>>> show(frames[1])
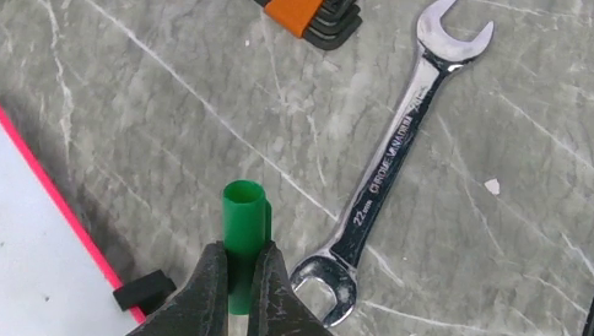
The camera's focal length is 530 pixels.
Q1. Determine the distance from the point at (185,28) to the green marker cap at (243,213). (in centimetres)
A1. 26.4 centimetres

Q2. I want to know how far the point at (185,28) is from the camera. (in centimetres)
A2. 36.4 centimetres

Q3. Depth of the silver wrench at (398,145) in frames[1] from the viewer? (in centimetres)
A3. 32.9 centimetres

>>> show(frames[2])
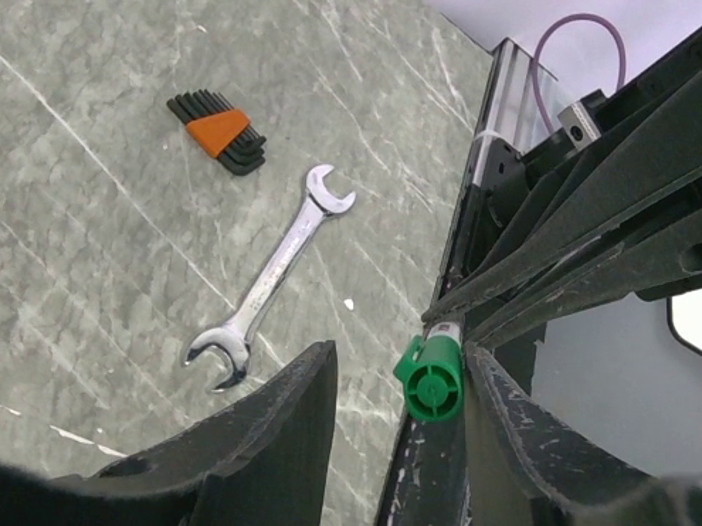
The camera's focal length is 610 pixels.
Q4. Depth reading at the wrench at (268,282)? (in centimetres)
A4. 46.7 centimetres

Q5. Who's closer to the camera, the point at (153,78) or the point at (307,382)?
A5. the point at (307,382)

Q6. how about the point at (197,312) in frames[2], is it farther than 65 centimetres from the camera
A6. no

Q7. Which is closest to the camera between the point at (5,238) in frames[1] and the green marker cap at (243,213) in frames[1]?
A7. the green marker cap at (243,213) in frames[1]

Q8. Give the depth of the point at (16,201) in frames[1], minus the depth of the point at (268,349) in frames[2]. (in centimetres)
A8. -14.7 centimetres

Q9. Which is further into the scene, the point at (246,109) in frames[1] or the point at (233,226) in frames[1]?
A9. the point at (246,109) in frames[1]

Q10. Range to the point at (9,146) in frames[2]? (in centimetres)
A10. 41.9 centimetres

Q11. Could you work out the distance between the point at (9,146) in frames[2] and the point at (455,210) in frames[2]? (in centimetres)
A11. 37.7 centimetres

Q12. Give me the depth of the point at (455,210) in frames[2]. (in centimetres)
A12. 61.2 centimetres

